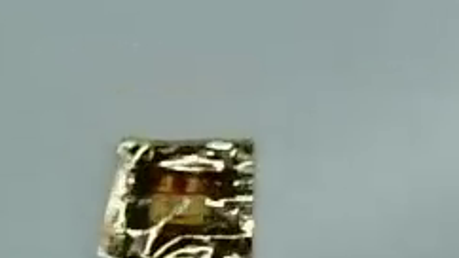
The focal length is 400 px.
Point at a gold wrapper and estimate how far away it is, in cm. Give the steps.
Pixel: (181, 203)
Endpoints: (109, 204), (253, 207)
Size in pixels = √((253 − 109)² + (207 − 204)²) = 144 px
Actual size ≈ 6.3 cm
Distance = focal length × actual size / size in pixels = 400 × 6.3 / 144 = 17.5 cm
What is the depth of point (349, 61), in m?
0.22
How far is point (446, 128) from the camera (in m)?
0.19
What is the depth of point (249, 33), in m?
0.23
